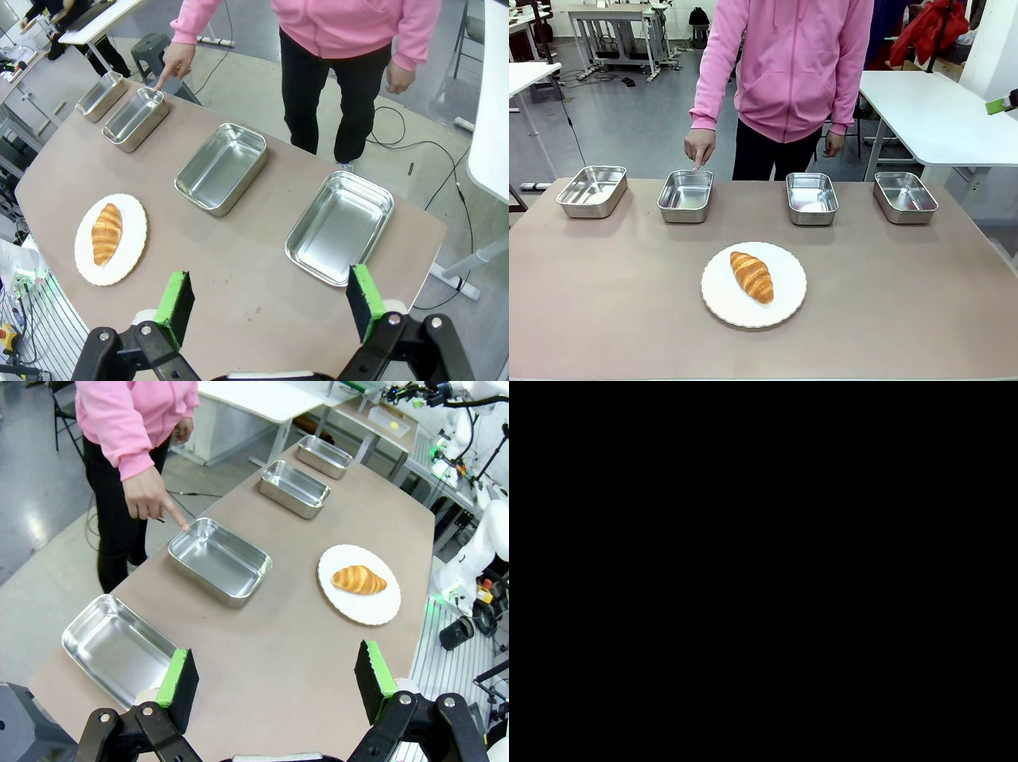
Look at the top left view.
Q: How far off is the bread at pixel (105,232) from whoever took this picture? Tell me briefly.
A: 0.574 m, roughly.
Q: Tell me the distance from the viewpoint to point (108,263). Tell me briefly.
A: About 0.571 m.
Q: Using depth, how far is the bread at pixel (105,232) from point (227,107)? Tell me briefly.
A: Around 1.578 m.
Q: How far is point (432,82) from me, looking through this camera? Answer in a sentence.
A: Point (432,82) sits about 1.665 m away.
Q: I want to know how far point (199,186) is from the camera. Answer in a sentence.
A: The depth is 0.615 m.
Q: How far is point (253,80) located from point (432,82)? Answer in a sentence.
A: They're about 1.326 m apart.
